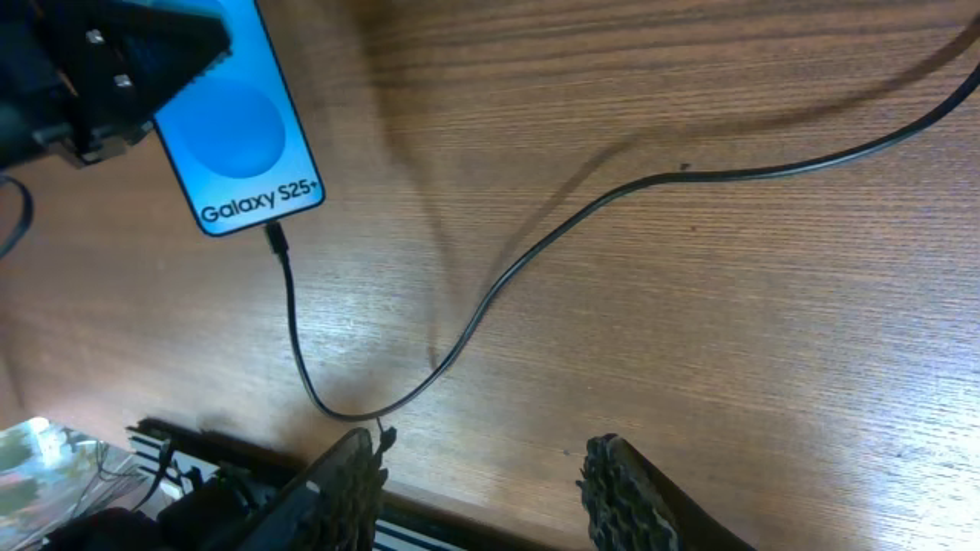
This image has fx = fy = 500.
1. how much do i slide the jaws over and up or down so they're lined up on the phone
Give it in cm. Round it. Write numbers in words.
Fifteen centimetres to the left and three centimetres up.
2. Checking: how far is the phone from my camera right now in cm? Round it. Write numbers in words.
Twenty-nine centimetres.
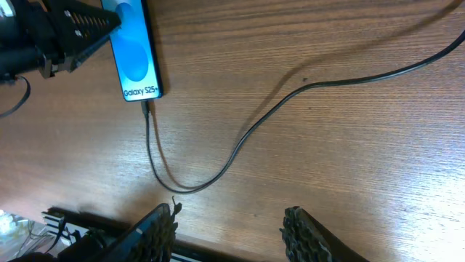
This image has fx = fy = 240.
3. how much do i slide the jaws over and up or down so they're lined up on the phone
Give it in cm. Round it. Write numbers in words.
Fourteen centimetres to the left and five centimetres up.
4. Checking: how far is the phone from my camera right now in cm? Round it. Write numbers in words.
Thirty-two centimetres.
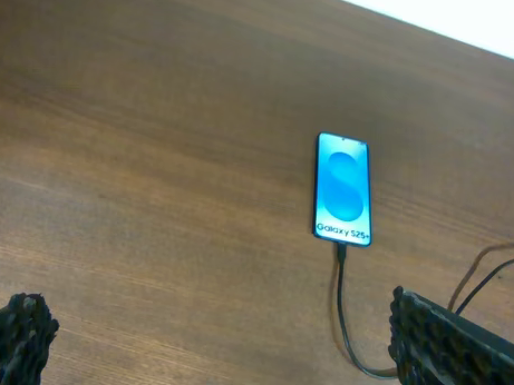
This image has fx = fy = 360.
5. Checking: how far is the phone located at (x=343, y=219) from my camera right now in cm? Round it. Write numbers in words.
Forty-six centimetres.
